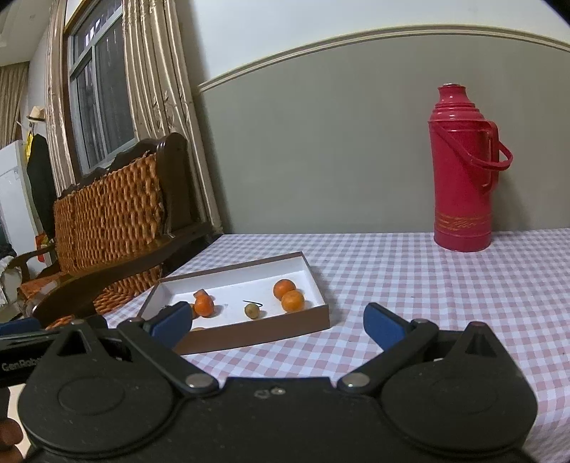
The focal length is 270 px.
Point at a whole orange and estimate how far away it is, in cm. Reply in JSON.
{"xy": [281, 286], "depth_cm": 46.6}
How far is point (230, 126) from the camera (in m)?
0.816
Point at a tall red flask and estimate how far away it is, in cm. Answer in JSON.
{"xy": [466, 145], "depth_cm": 41.1}
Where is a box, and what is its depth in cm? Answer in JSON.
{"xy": [232, 285], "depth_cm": 56.2}
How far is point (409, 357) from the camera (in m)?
0.065
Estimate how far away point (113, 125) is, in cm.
126.9
